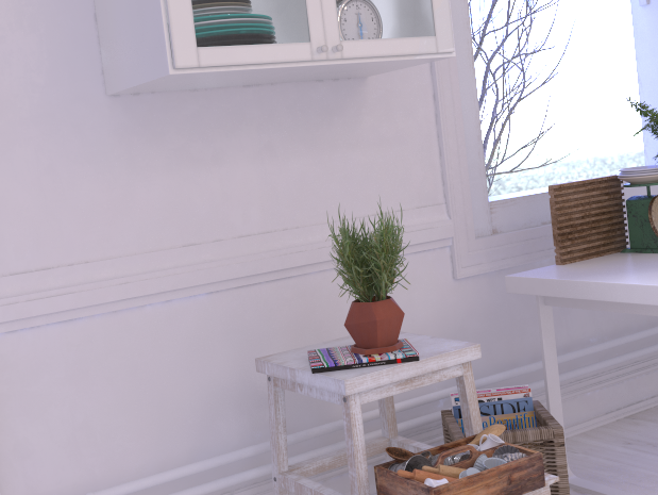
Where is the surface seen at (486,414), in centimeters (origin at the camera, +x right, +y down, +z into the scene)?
(43, 46, 264)

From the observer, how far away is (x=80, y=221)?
2.31m

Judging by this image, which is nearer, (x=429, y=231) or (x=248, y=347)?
(x=248, y=347)

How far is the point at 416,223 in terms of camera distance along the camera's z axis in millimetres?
2891

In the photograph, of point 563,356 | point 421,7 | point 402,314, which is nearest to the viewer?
point 402,314

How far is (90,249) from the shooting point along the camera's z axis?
7.63 ft

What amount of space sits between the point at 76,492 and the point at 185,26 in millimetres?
1169

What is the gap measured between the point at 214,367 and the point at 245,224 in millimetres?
397

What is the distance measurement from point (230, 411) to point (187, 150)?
713mm

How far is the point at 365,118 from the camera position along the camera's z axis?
2790mm

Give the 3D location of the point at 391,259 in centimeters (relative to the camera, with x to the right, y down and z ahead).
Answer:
(14, 3, 217)

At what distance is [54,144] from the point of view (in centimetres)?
227

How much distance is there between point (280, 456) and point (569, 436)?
122 cm

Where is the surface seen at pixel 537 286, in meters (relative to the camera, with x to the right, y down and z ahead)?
(0.57, 0.11, 2.63)

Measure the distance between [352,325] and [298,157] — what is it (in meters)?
0.64

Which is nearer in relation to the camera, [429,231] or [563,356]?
[429,231]

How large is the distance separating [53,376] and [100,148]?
57 centimetres

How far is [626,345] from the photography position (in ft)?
11.3

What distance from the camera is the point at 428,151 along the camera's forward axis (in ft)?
9.61

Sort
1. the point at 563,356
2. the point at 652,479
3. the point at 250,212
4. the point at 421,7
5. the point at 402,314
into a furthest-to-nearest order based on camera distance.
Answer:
the point at 563,356
the point at 652,479
the point at 250,212
the point at 421,7
the point at 402,314

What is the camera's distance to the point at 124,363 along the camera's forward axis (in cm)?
238

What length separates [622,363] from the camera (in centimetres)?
344

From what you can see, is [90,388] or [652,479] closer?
[90,388]
